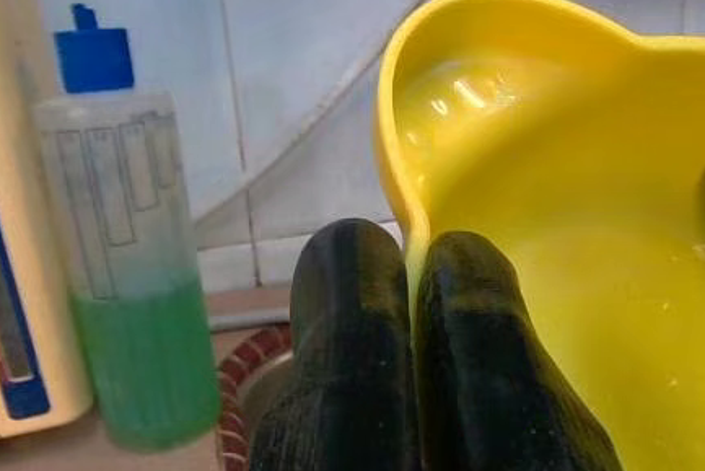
Side to side, the width of the soap bottle is about 5.6 cm.
Along its longest axis, the soap bottle measures 20.6 cm.
Relative to the camera, the yellow bowl sits at a depth of 15.5 cm.
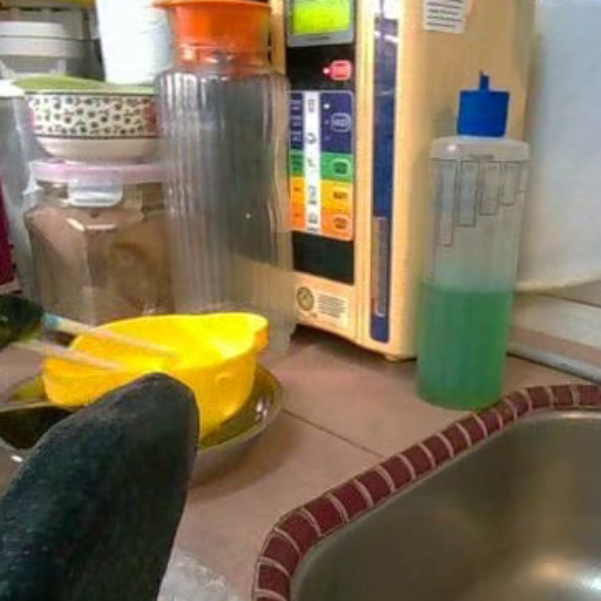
Side to side, the width of the green soap bottle is about 5.6 cm.
Along its longest axis, the green soap bottle measures 20.5 cm.
Relative to the camera, the green soap bottle sits at a depth of 40.3 cm.
